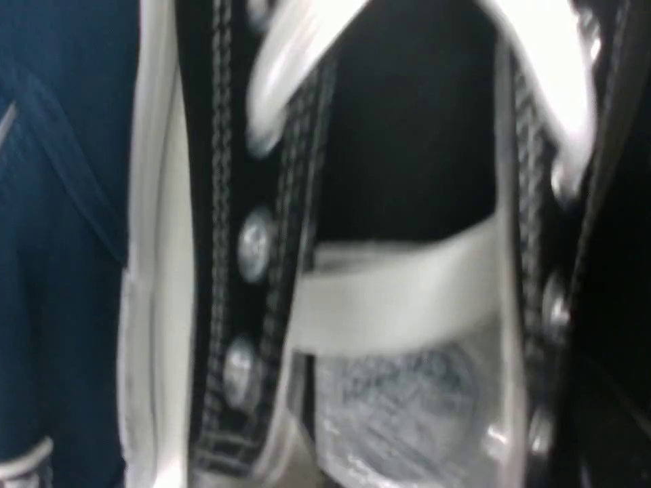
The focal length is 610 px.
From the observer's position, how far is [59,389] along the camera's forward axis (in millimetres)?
147

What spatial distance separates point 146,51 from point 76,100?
20 millimetres

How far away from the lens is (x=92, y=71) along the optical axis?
0.13 m

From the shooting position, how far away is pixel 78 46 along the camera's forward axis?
0.430ft

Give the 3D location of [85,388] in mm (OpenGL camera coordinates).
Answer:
(-60, -36, -156)

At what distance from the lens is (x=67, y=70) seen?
5.14 inches

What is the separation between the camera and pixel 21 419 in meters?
0.14

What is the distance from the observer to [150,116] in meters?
0.15

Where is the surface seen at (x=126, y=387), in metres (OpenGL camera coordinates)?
(-0.055, -0.040, -0.172)

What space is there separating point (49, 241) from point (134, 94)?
3.9 cm

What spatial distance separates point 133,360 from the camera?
172mm

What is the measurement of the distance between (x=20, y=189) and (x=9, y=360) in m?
0.04

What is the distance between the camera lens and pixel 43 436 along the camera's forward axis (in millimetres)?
144

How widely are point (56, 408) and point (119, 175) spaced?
0.06m

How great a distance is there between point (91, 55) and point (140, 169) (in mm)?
29

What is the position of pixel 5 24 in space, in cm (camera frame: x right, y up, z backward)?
(-6.3, 4.3, -12.3)

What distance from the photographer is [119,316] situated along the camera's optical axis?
16.3 cm

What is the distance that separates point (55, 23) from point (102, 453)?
0.11 metres
